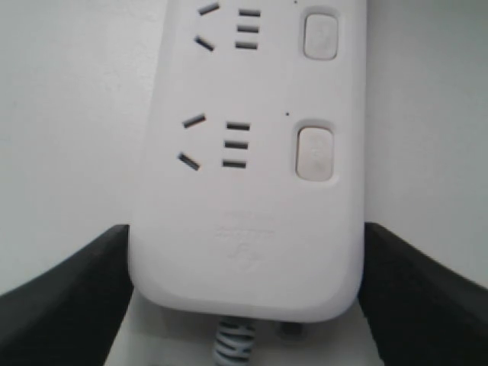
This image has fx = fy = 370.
<question>Please tell me if, in the camera image, the end effector must shift up or down to be aimed at the power strip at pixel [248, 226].</question>
<answer>Up.</answer>
<question>How far into the scene is the power strip, counting from the camera?</question>
<answer>Approx. 4.3 inches.</answer>
